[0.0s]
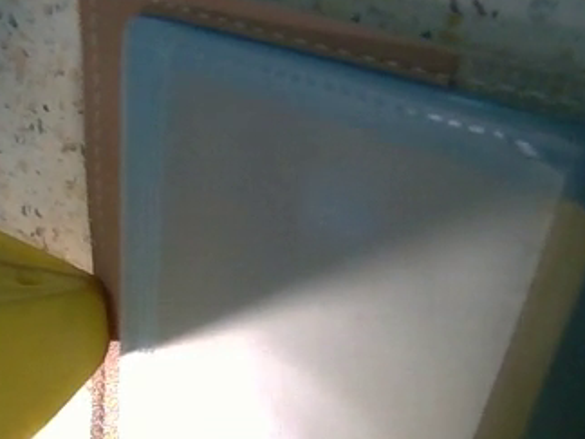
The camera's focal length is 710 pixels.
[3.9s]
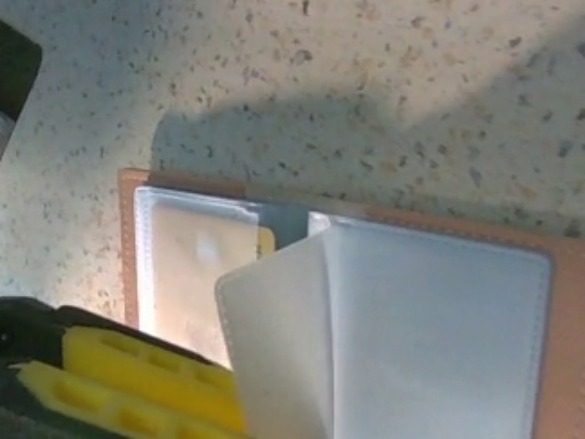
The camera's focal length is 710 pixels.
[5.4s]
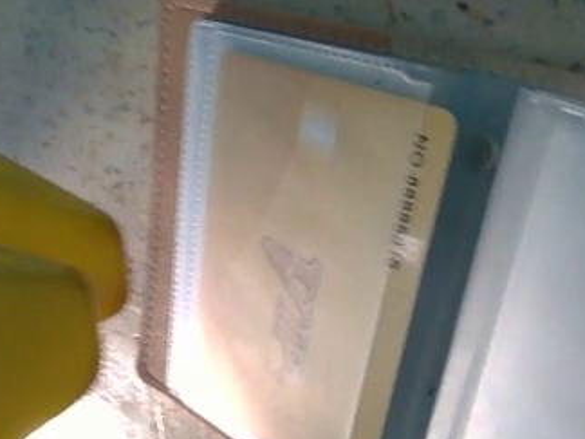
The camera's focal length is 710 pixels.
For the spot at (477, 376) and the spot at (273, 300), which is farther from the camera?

Comparing how far the spot at (477, 376) and the spot at (273, 300) are from the camera, the farther is the spot at (273, 300).

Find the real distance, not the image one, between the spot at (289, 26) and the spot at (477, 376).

The real-world distance between the spot at (289, 26) and the spot at (477, 376) is approximately 0.078 m.

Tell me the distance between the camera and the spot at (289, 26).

The depth of the spot at (289, 26) is 0.148 m.

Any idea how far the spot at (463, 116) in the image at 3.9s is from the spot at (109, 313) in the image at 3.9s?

In the real scene, the spot at (463, 116) in the image at 3.9s and the spot at (109, 313) in the image at 3.9s are separated by 0.160 m, point to point.

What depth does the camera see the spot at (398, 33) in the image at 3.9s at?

The spot at (398, 33) in the image at 3.9s appears at a camera distance of 0.166 m.

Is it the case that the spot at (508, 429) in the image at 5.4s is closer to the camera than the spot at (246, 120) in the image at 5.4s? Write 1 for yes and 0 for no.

1

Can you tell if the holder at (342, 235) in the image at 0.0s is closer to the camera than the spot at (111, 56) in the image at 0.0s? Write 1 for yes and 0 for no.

1

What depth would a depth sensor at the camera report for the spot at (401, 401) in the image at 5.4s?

The estimated depth of the spot at (401, 401) in the image at 5.4s from the camera is 0.136 m.

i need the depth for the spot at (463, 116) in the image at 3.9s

Along the camera's viewing axis, the spot at (463, 116) in the image at 3.9s is 0.157 m out.

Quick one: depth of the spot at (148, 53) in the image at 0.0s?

From the look of it, the spot at (148, 53) in the image at 0.0s is 0.094 m from the camera.

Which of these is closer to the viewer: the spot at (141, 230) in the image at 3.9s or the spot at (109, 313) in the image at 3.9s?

In the comparison between the spot at (141, 230) in the image at 3.9s and the spot at (109, 313) in the image at 3.9s, the closer to the camera is the spot at (141, 230) in the image at 3.9s.

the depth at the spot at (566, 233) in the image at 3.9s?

The spot at (566, 233) in the image at 3.9s sits 0.145 m from the camera.

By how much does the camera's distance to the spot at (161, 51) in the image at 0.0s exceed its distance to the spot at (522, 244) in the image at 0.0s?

Subtracting the depth of the spot at (522, 244) in the image at 0.0s from that of the spot at (161, 51) in the image at 0.0s gives 0.025 m.

